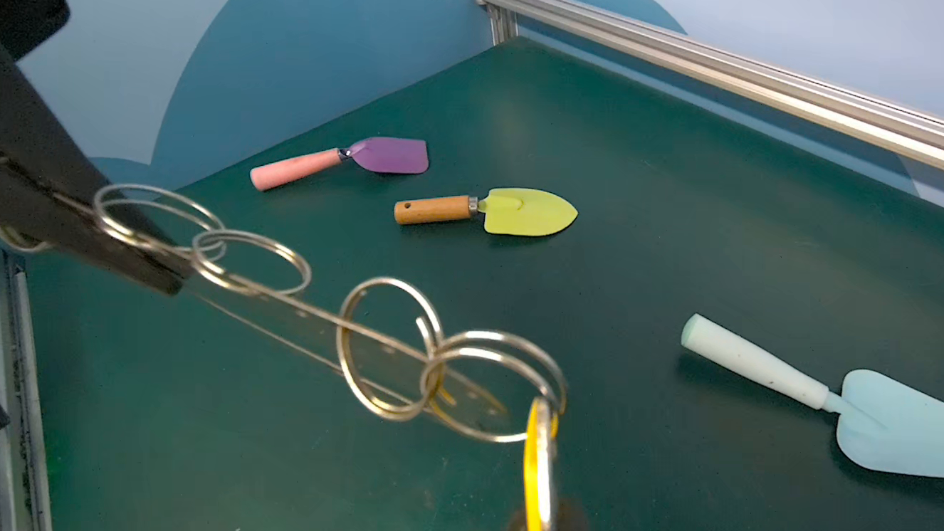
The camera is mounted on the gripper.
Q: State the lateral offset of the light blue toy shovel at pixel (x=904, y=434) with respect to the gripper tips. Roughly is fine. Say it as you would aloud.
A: nine inches right
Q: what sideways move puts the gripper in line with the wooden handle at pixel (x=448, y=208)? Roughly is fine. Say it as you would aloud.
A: four inches left
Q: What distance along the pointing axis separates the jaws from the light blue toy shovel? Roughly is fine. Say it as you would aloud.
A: six inches
